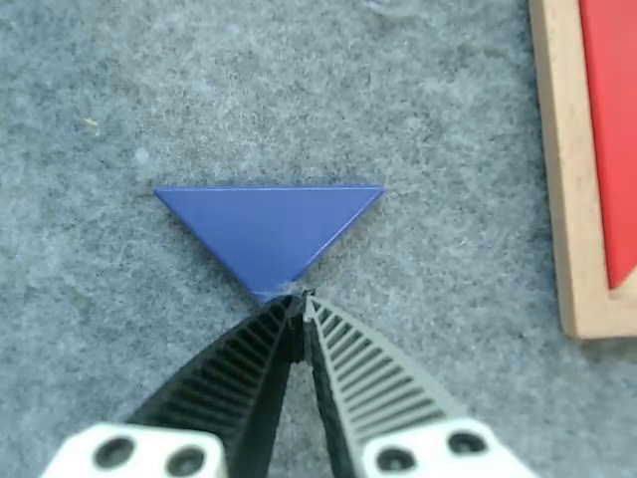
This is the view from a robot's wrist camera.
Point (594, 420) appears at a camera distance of 121 mm.
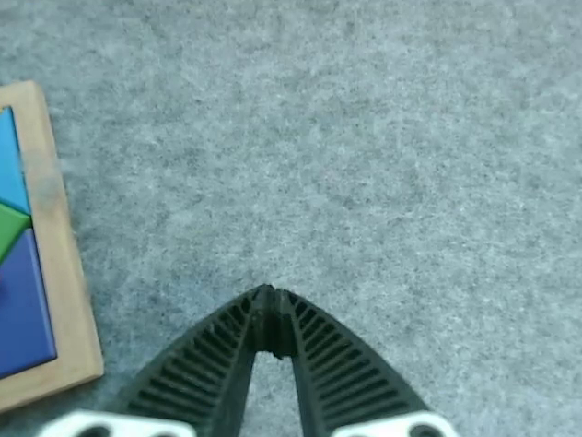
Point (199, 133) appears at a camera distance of 174 mm.
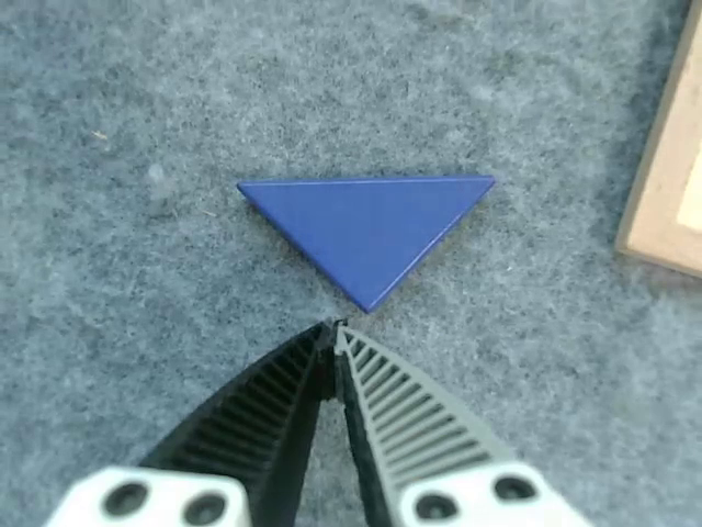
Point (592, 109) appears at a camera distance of 125 mm.
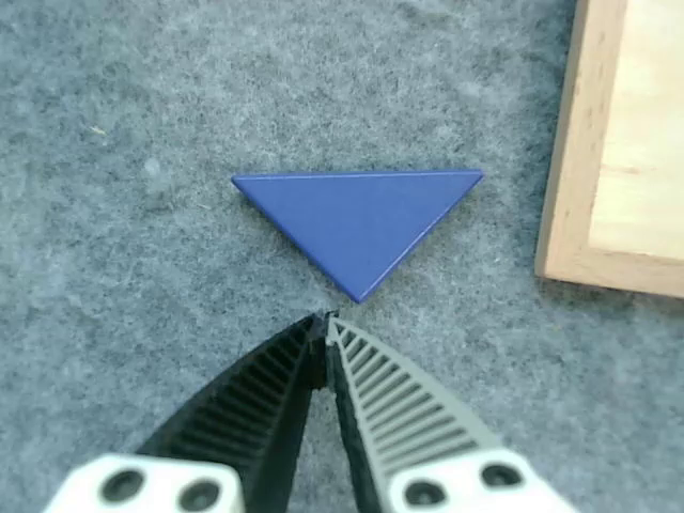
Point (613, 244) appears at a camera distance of 116 mm.
